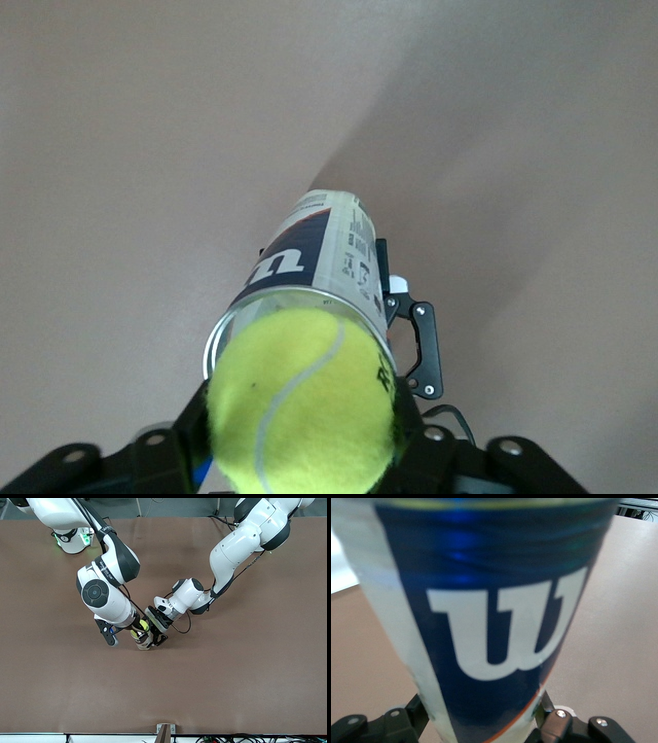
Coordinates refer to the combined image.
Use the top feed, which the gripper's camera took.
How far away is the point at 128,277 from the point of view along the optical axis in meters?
0.376

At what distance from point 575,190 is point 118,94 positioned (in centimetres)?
39.2

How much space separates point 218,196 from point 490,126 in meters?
0.237

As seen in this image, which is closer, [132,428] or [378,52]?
[378,52]

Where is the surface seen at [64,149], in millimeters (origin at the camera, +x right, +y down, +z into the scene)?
(-231, -86, 341)

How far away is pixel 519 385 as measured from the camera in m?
0.399

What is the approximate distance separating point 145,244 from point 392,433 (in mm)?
313

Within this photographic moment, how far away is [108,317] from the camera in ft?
1.279

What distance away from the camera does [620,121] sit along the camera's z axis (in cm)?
31.9

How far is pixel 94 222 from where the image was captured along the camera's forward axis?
360mm

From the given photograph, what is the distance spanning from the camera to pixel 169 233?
0.360m

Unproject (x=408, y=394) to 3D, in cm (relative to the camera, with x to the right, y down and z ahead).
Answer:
(2.7, 5.1, 13.9)

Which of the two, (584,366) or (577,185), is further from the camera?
(584,366)

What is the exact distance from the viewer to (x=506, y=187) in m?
0.339

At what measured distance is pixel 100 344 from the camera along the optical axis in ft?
1.310

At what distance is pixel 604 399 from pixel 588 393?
0.75 inches

